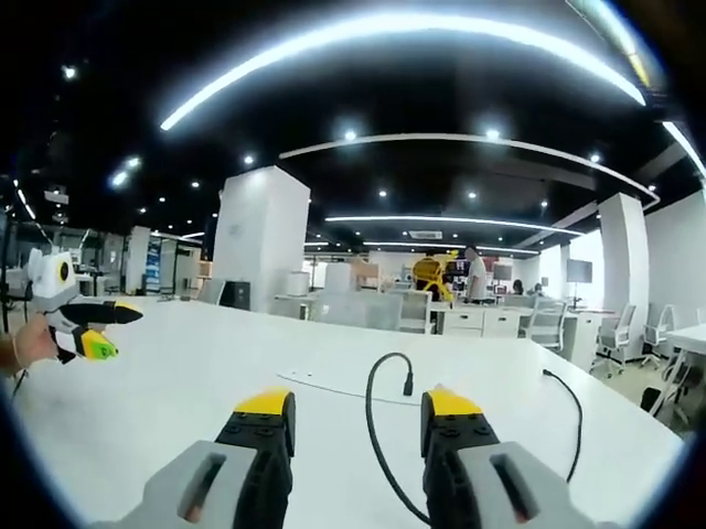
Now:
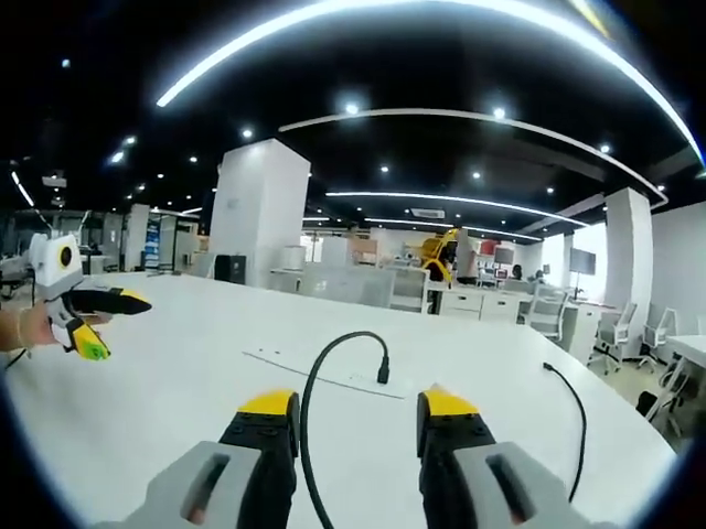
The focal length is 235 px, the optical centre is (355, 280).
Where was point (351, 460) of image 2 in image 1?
[391, 453]
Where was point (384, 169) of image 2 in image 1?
[382, 193]
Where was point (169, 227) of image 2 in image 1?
[169, 251]
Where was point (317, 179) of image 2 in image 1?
[316, 204]
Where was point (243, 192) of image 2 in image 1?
[245, 218]
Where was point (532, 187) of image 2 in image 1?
[526, 203]
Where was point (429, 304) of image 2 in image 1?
[432, 325]
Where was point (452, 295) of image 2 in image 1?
[454, 315]
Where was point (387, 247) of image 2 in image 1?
[388, 270]
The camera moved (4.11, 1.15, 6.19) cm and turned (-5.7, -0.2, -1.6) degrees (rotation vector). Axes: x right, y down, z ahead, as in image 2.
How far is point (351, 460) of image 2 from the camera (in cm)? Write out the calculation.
In image 1: (391, 453)
Lens distortion: too large to triangulate
Estimated depth: about 17.3 cm
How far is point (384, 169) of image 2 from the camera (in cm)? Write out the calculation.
In image 1: (382, 193)
Lens distortion: too large to triangulate
Estimated depth: about 399.2 cm
